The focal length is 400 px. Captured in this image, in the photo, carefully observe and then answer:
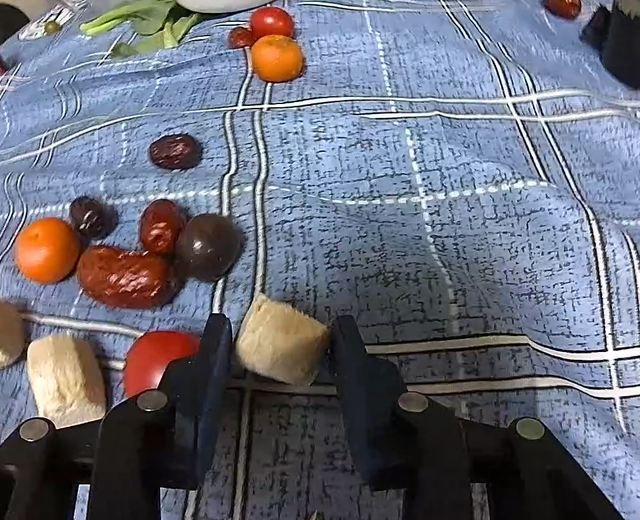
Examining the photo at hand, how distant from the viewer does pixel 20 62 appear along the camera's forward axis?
1.143ft

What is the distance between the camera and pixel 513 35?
0.234m

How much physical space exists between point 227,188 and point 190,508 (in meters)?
0.134

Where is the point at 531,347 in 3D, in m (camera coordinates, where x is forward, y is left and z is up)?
(0.116, -0.070, -0.030)

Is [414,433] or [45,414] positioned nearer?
[414,433]

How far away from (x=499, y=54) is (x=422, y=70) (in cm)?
6.1

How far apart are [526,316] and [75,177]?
0.238 m

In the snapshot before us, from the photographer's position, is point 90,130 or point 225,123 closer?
point 225,123

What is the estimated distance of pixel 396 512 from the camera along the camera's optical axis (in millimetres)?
103

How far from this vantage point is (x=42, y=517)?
0.044 meters

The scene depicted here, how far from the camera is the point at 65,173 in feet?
0.667

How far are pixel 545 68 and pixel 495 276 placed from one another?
0.550ft

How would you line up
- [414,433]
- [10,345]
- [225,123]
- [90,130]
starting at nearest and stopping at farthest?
1. [414,433]
2. [10,345]
3. [225,123]
4. [90,130]

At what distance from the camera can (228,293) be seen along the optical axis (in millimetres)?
151

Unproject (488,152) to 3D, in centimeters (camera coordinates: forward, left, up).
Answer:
(17.7, -8.3, 5.0)

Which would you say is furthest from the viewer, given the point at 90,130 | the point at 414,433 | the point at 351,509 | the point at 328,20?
the point at 328,20

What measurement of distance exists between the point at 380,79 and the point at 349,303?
0.470 ft

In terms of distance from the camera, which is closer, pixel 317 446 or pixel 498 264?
pixel 317 446

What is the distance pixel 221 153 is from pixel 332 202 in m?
0.068

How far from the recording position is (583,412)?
105 millimetres

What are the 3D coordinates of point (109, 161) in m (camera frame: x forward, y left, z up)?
(0.205, 0.124, 0.057)

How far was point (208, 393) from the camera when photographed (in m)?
0.085

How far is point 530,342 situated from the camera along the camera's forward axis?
0.117 meters
